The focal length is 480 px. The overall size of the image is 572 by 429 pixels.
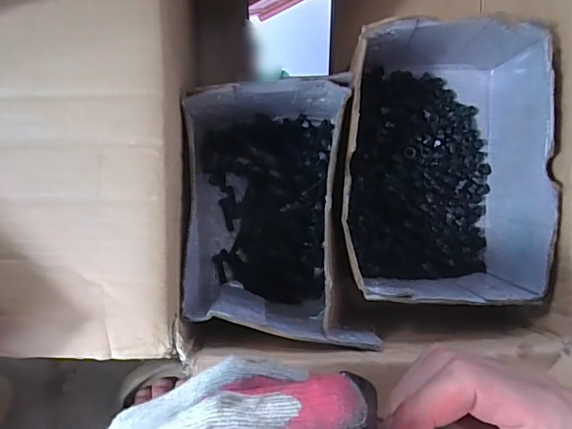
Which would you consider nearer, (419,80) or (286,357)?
(286,357)

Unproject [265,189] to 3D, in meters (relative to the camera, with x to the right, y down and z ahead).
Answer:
(-0.019, -0.023, 0.444)

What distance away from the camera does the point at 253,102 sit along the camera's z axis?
0.380m

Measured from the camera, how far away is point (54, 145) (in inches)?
12.40

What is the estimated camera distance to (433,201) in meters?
0.441

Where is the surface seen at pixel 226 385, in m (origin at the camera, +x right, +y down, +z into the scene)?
(-0.025, 0.070, 0.195)

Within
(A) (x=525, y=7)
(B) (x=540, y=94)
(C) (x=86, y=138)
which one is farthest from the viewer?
(A) (x=525, y=7)

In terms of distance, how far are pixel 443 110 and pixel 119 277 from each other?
12.43 inches

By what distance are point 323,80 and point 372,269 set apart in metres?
0.167

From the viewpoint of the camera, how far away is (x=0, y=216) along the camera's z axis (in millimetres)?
321

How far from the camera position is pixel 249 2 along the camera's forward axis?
37.2 cm

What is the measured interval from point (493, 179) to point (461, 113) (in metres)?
0.067

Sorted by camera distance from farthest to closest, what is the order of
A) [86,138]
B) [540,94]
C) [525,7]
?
[525,7]
[540,94]
[86,138]

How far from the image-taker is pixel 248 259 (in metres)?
0.442

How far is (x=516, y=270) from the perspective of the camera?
39.4cm

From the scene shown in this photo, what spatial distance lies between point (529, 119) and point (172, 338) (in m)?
0.316

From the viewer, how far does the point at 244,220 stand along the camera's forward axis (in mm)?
445

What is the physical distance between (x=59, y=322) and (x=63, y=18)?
20.3 cm

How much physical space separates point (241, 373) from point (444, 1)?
0.408 m

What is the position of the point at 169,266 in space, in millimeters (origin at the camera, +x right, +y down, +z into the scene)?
(-80, 36, 323)

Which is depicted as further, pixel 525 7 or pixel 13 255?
pixel 525 7

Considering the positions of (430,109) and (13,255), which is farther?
(430,109)

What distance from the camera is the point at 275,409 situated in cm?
15.9
